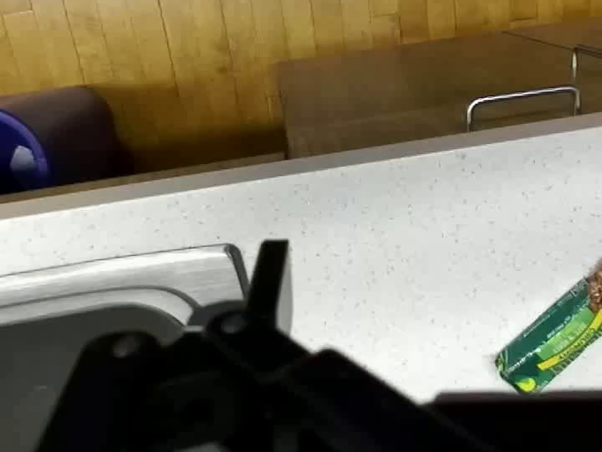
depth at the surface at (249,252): 443 millimeters
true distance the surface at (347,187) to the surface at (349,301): 92 millimeters
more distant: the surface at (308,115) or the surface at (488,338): The surface at (308,115)
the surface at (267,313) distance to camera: 121 millimeters
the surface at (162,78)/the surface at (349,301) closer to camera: The surface at (349,301)
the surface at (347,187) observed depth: 428 millimeters
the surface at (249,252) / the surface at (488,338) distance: 204 millimeters
